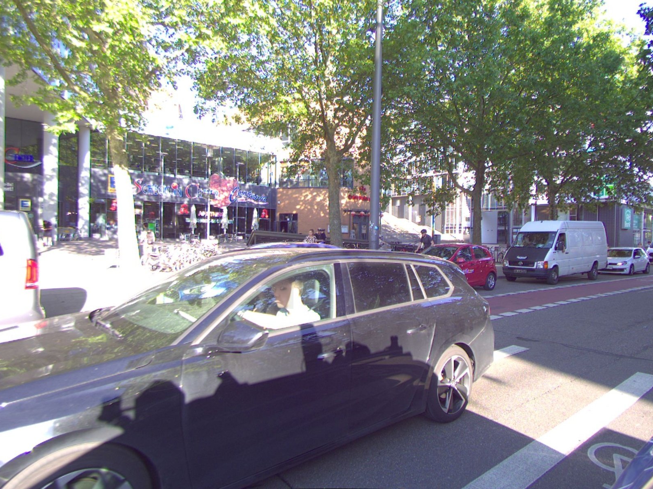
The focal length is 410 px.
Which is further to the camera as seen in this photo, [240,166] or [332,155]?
[240,166]

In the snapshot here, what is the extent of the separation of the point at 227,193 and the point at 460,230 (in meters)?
46.8

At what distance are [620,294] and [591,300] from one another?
2168 millimetres

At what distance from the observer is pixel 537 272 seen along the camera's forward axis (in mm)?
15060

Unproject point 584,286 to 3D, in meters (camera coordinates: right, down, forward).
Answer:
(8.89, 1.40, 13.78)

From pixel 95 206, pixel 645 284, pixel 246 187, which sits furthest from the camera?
pixel 246 187

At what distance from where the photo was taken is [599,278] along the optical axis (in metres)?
16.9

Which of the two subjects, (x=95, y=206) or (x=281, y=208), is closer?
(x=95, y=206)

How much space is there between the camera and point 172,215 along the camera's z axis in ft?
140

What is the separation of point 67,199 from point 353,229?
88.2 feet

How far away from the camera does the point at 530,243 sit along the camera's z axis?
16002 mm

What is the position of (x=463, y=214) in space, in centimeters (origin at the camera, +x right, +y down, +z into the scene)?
(2409, -509, 7063)

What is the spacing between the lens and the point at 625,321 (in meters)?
7.66

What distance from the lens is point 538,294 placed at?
38.1 feet

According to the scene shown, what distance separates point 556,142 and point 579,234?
14593 millimetres

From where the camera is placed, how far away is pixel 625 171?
3138 centimetres

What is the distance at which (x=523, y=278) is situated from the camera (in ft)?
54.7

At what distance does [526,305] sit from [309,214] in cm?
3660

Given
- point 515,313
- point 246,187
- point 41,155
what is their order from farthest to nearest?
point 246,187, point 41,155, point 515,313

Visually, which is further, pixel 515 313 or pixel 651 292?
pixel 651 292

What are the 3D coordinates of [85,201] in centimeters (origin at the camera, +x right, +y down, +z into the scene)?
(-2033, -353, 3467)

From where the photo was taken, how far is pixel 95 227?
36148 mm

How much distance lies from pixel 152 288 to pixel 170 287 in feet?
0.77
